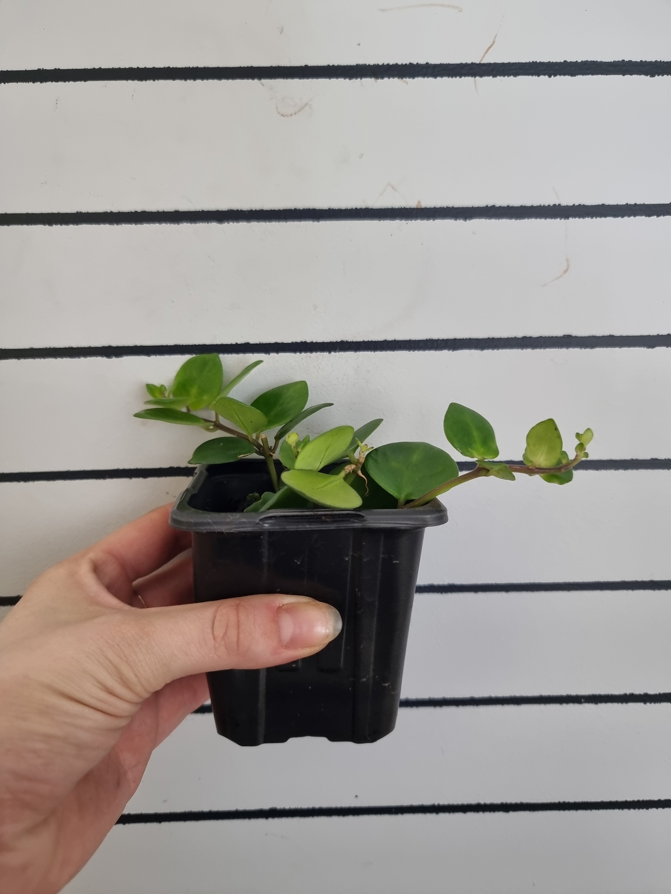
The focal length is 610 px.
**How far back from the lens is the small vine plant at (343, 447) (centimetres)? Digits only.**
16.2

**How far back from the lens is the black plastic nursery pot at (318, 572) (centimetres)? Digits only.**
16.7

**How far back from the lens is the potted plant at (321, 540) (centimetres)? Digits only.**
16.3

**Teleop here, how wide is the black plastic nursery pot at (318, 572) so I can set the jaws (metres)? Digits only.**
0.080

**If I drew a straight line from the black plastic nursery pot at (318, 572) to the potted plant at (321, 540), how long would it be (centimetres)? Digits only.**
1.0

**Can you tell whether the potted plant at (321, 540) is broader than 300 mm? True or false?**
false

